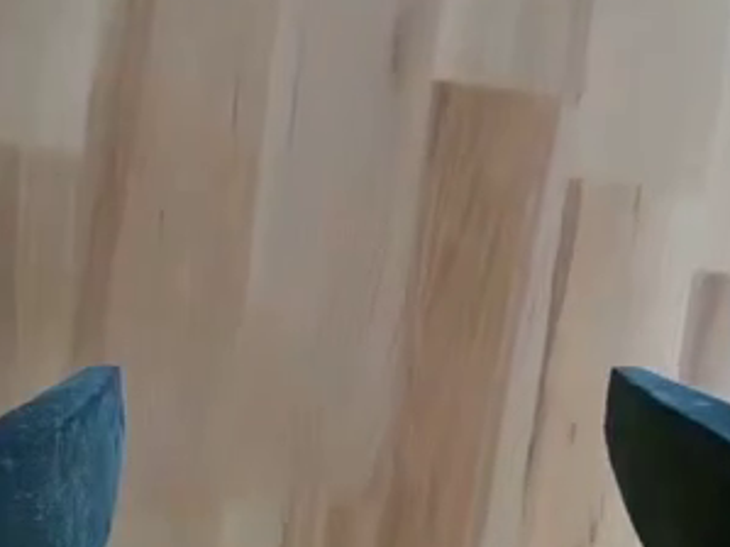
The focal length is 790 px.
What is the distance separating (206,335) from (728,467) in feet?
0.468

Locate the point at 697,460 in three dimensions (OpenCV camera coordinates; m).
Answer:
(0.036, 0.020, 0.089)

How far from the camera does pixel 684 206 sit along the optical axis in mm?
243

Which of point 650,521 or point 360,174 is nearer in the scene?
point 650,521

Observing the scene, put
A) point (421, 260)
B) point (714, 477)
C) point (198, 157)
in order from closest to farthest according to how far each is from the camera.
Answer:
point (714, 477), point (198, 157), point (421, 260)

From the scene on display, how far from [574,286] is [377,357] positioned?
0.205 ft

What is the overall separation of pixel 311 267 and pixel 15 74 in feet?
0.287

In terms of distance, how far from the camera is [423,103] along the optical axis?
21.3 centimetres

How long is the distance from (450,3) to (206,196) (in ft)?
0.272

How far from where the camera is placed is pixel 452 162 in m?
0.218

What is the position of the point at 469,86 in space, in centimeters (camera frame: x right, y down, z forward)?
(2.8, -5.1, 21.7)

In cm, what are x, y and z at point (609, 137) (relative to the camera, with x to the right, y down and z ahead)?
(6.9, -3.9, 23.2)

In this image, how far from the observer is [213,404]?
0.206m

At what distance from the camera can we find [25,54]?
18.0cm

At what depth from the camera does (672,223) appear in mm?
242

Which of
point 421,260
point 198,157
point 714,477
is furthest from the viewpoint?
point 421,260

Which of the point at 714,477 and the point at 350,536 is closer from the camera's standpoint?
the point at 714,477

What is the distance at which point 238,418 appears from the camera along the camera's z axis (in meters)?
0.209

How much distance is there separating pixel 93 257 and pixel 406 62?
0.314 feet

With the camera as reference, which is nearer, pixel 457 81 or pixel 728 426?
pixel 728 426

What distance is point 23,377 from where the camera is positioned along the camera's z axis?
190 mm

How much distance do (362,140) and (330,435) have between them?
0.081m

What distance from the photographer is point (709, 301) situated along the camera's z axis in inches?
9.85
